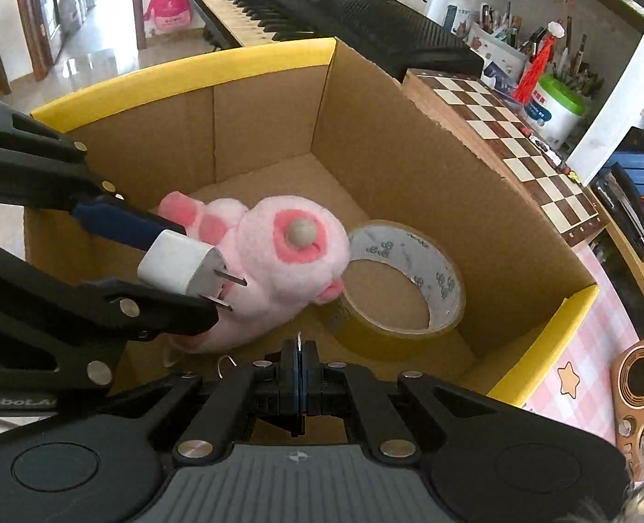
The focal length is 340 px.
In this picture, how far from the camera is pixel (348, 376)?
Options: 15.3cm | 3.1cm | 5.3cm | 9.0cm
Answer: 9.0cm
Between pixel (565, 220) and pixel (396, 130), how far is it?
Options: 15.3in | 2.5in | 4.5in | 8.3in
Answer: 8.3in
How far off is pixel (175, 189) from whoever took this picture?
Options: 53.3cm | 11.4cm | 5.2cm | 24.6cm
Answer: 24.6cm
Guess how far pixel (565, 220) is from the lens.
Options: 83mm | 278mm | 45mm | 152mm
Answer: 278mm
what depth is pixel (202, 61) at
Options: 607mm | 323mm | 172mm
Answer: 172mm
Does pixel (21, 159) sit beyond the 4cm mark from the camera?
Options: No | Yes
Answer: Yes
